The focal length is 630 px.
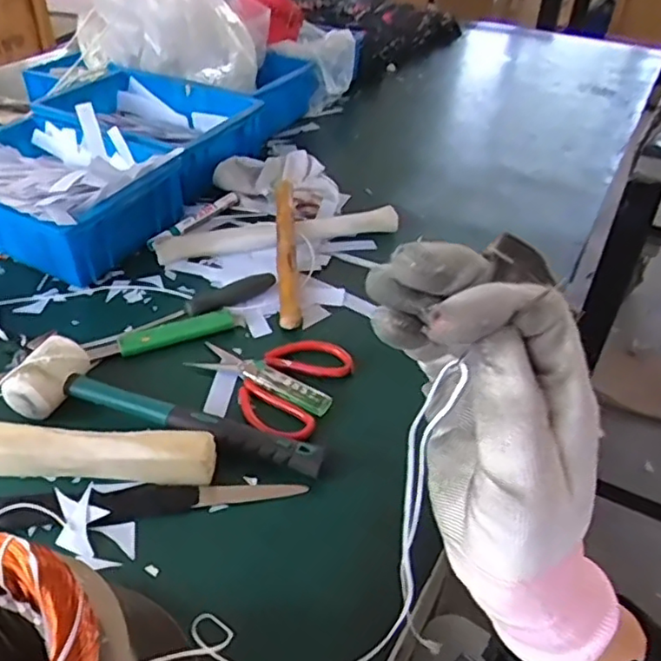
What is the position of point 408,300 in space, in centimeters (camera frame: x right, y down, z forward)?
(2.9, -1.1, 23.7)

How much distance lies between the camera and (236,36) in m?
0.915

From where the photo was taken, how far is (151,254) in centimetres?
73.5

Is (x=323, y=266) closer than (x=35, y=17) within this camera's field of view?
Yes

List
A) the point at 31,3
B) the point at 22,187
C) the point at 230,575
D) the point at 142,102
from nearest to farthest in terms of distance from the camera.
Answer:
1. the point at 230,575
2. the point at 22,187
3. the point at 142,102
4. the point at 31,3

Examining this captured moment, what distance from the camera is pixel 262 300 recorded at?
0.674 metres

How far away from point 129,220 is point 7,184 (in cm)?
13.0

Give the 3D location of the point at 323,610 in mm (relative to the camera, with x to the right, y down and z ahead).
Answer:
(-5, 196, 431)

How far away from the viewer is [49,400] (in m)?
0.529

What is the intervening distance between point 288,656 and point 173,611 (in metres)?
0.086

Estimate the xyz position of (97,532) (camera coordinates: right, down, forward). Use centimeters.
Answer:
(-17.6, 15.3, 46.0)

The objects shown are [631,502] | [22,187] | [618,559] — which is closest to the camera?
[22,187]

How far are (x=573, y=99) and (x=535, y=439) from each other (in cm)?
113.5

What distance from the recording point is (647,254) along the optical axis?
1.923 m

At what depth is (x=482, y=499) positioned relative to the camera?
0.704 ft

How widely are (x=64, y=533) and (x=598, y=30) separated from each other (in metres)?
2.699

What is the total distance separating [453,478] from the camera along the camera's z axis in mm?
259

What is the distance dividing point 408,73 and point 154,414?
1.001m

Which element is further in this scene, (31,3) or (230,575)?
(31,3)

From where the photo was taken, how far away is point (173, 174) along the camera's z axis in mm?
739

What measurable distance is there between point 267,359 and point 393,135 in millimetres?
573

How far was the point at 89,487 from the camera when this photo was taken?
47.9 centimetres

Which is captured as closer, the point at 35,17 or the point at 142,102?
the point at 142,102
